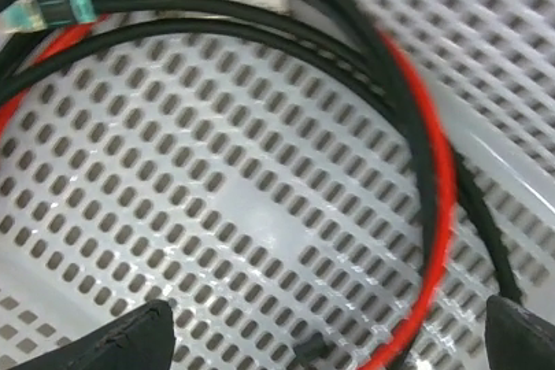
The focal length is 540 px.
Tell me the sideways offset of the white label located at (272, 0) relative to the end effector. Tell me briefly. 2.5cm left, more or less.
Can you confirm the white basket located at (202, 173) lies to the right of the end effector? No
Teleop check — nudging the hand 20cm forward, would it still be short of the white basket located at (202, 173)? No
How far does the hand have to reach forward to get level with the white label located at (272, 0)? Tell me briefly. Around 15.0cm to go.
